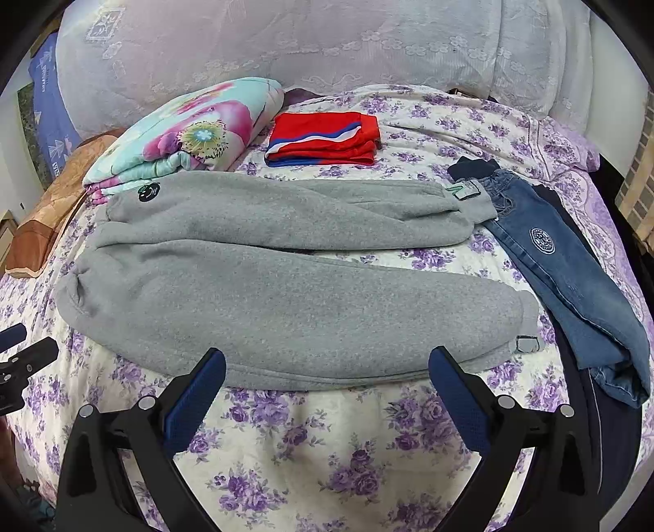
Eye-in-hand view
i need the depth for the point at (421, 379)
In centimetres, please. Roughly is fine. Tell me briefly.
The distance from the camera to the point at (421, 379) is 21 cm.

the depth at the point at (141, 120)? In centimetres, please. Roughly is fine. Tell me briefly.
The point at (141, 120) appears at a camera distance of 47 cm.

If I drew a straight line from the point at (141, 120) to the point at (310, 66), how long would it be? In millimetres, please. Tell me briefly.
The Euclidean distance from the point at (141, 120) to the point at (310, 66) measures 513 mm.

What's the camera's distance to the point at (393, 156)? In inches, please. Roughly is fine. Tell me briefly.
The distance from the camera to the point at (393, 156) is 19 in.

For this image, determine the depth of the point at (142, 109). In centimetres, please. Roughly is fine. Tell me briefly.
The depth of the point at (142, 109) is 56 cm.

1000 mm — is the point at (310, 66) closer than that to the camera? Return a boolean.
True

